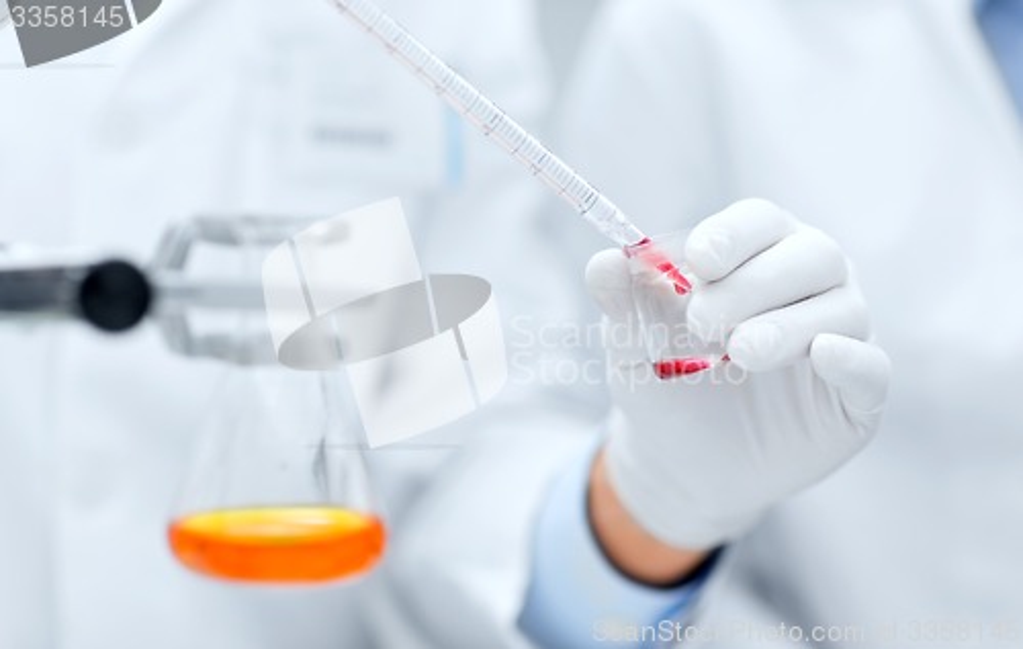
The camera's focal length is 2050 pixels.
| the white latex glove @ x=755, y=398 aperture needed | 0.118 metres |
| estimated depth of the conical flask @ x=275, y=476 | 0.720 metres |
